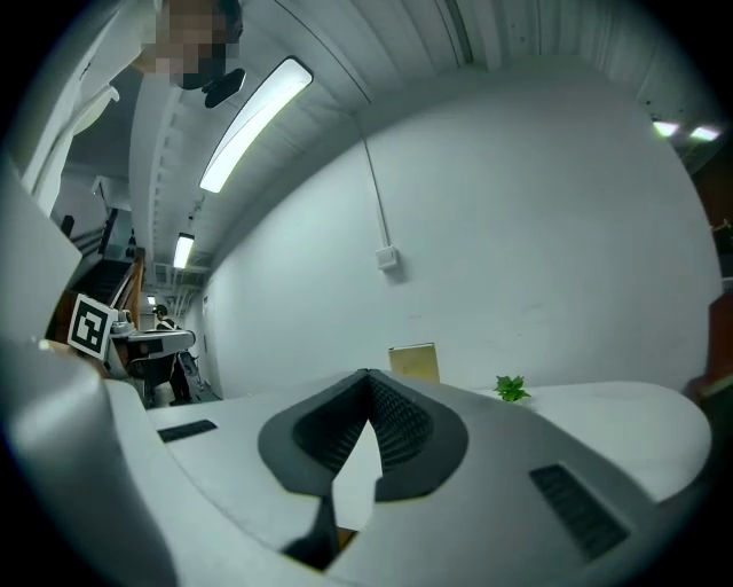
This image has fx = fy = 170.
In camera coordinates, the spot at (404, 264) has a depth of 753 millimeters.
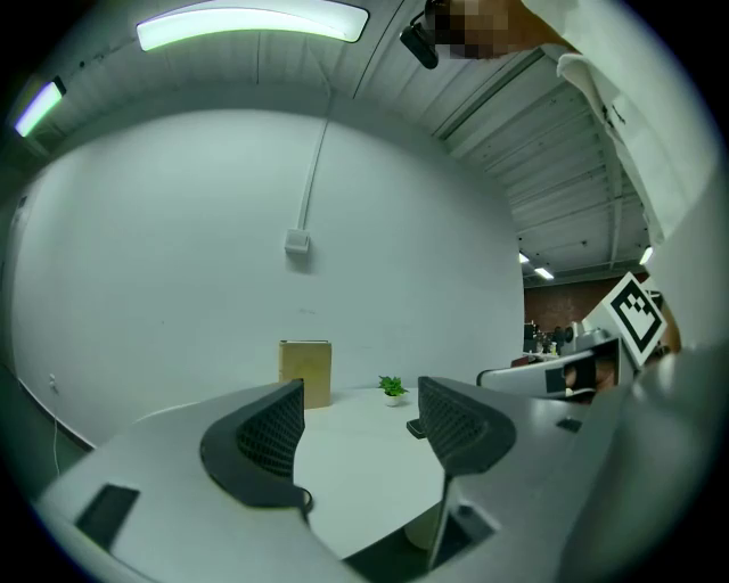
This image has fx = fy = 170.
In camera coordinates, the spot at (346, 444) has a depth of 346 millimeters.
